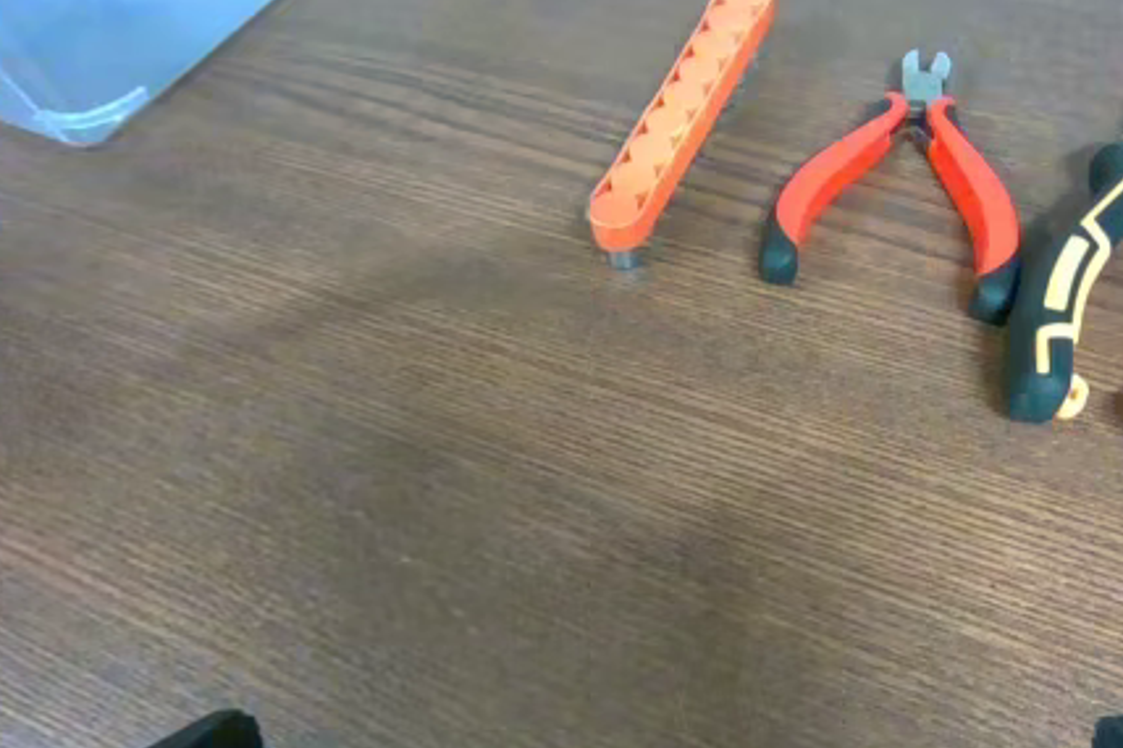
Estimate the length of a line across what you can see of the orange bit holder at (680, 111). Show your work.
Physical size ~ 2.0 cm
Edges: (653, 97), (710, 130)
Size in the image = sqrt((710 - 653)**2 + (130 - 97)**2) = 66 px
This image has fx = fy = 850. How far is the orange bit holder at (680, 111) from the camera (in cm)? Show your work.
Distance = focal length * physical size / size in the image = 850 * 2.0 / 66 = 25.8 cm
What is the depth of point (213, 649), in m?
0.198
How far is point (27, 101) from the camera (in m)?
0.282
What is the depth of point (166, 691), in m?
0.193
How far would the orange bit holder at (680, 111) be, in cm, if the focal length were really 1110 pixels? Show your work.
Distance = focal length * physical size / size in the image = 1110 * 2.0 / 66 = 33.6 cm
